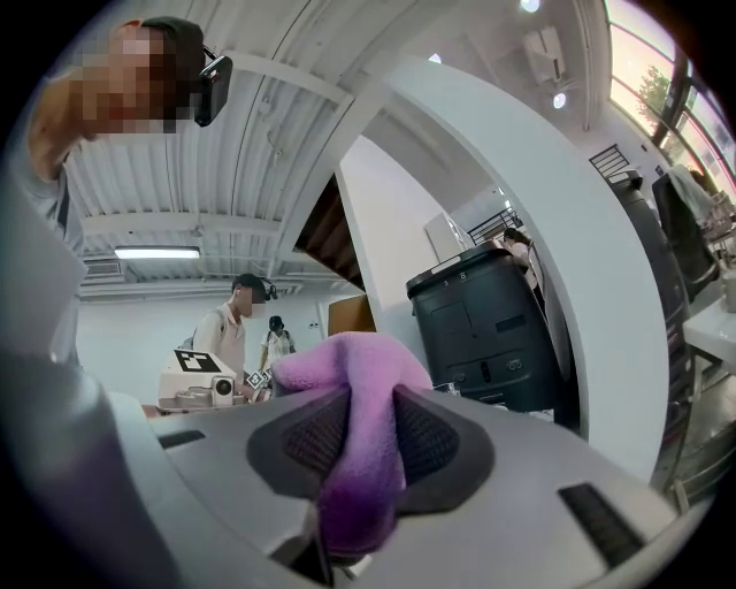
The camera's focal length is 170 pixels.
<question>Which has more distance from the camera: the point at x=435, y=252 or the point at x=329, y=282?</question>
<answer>point at x=329, y=282</answer>
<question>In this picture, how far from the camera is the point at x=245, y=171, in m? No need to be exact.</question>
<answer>1.3</answer>
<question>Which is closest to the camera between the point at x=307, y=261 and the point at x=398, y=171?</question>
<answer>point at x=398, y=171</answer>
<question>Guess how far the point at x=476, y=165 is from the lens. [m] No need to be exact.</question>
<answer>3.5</answer>
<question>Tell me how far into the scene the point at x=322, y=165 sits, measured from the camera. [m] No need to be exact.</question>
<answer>1.3</answer>
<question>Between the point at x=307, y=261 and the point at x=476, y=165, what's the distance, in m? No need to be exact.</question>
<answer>4.9</answer>
